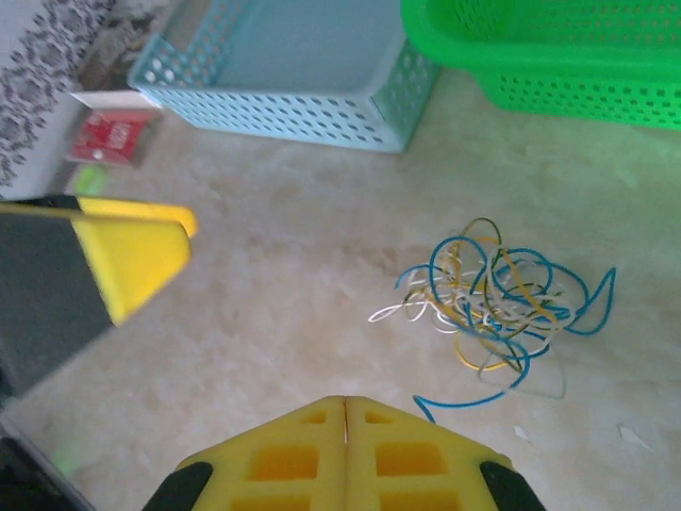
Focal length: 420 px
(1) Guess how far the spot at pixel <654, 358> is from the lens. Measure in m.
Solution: Approximately 0.218m.
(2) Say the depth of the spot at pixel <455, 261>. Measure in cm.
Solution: Approximately 28.3cm.
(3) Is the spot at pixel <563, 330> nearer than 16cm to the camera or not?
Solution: No.
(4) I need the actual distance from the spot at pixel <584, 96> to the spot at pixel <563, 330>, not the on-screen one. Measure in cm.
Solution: Approximately 13.5cm.
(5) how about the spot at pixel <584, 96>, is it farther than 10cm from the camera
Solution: Yes.
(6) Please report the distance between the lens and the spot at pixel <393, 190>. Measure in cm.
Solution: Approximately 32.7cm.
